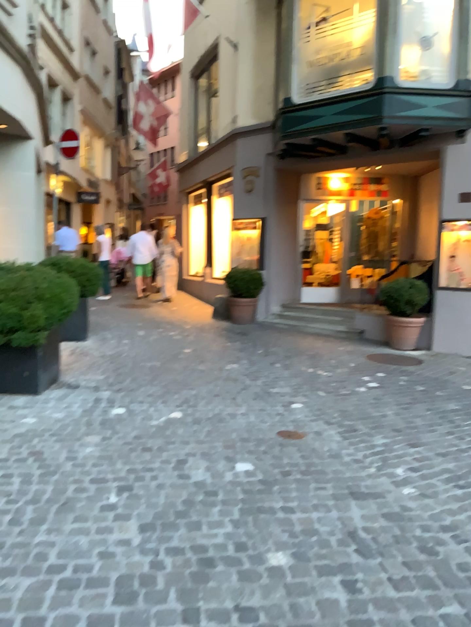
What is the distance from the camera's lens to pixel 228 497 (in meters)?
2.80

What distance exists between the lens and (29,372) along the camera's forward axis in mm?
4574

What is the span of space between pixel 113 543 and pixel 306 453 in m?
1.55

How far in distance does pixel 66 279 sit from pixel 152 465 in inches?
87.9

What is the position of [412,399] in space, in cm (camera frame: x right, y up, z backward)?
(167, -87, -492)

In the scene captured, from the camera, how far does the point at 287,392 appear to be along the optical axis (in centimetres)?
497

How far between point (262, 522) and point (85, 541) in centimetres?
83

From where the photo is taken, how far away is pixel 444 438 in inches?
153

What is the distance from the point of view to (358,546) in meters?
2.38

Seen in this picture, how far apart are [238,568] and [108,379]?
3075 mm

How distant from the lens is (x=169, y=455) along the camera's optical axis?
3.31 m

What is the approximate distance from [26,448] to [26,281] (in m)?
1.70

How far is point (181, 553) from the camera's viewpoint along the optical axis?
89.0 inches

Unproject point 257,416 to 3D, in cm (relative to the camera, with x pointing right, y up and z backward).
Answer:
(18, -88, -420)

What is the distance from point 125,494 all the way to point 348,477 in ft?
4.28

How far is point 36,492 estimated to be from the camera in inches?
108

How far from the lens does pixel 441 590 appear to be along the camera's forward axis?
209 cm

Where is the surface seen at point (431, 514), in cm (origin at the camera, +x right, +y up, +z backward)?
(101, -107, -269)
